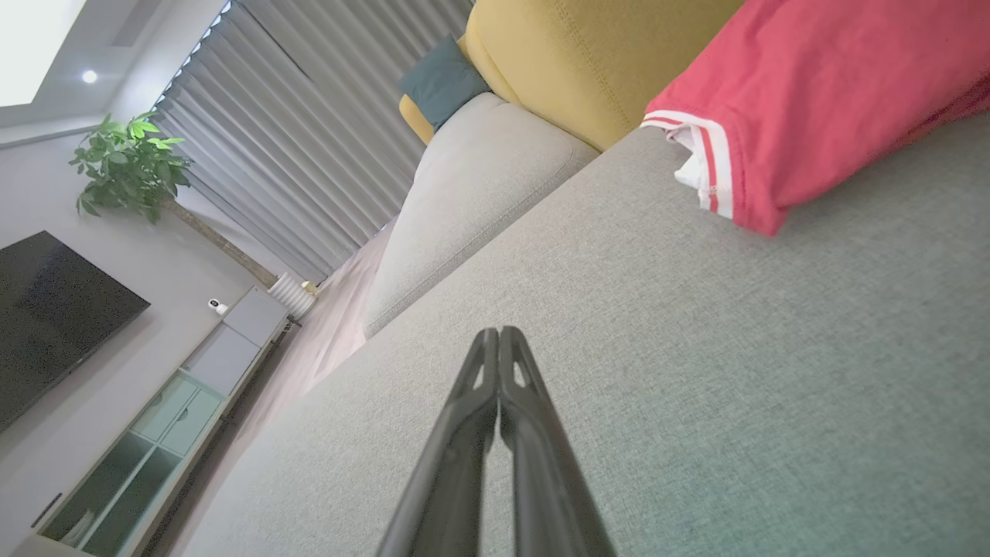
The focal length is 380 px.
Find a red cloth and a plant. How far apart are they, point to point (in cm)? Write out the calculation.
Red cloth: pixel (826, 80), depth ≈ 17.1 cm
Plant: pixel (132, 165), depth ≈ 266.4 cm
Difference across the image ≈ 295.0 cm
Depth difference = 266.4 − 17.1 = 249.3 cm
Total distance = √(difference across the image² + depth difference²) = √(295.0² + 249.3²) = 386.2 cm
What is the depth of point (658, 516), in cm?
14.9
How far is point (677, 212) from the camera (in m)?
0.246
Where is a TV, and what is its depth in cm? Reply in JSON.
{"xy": [66, 306], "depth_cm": 209.8}
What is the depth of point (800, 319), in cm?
15.7
